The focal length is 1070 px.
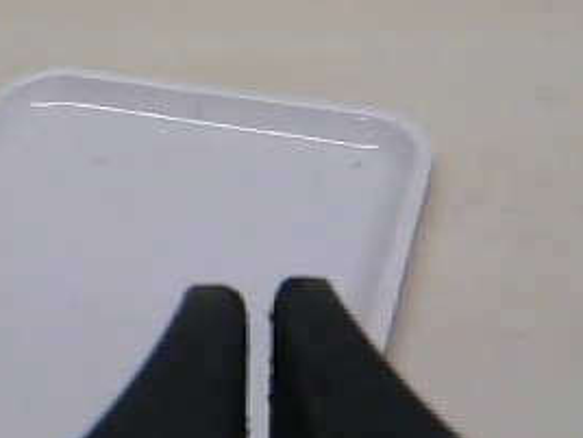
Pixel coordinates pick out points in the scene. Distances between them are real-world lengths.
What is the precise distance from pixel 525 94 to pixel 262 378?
0.389 metres

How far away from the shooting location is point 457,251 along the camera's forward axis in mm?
410

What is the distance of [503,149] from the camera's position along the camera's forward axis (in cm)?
45.8

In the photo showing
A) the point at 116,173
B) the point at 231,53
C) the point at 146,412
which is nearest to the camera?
the point at 146,412

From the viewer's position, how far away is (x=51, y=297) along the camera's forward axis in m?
0.391

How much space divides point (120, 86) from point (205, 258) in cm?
11.0

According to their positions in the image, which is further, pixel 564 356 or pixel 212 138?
pixel 212 138

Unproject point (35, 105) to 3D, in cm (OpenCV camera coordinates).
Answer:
(-11.5, -5.1, 47.5)

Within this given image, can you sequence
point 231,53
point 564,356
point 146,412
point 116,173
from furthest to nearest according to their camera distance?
1. point 231,53
2. point 116,173
3. point 564,356
4. point 146,412

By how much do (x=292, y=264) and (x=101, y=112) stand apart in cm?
12.9

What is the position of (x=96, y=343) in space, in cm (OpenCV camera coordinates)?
(-6.8, 4.3, 37.4)

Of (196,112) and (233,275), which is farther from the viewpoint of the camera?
(196,112)

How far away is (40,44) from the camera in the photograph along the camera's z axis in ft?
1.725

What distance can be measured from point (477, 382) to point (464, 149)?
126mm

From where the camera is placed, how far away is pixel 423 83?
49.6 centimetres

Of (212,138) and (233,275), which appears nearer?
(233,275)

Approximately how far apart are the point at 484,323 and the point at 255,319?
272 millimetres

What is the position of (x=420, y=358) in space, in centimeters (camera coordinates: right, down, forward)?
(4.3, 4.6, 37.1)

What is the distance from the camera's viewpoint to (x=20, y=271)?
0.400m

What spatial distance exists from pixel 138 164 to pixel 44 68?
9.5 cm

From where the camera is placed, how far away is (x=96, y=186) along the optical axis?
1.437 ft

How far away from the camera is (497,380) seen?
0.365 m

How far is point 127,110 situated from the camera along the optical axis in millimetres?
474
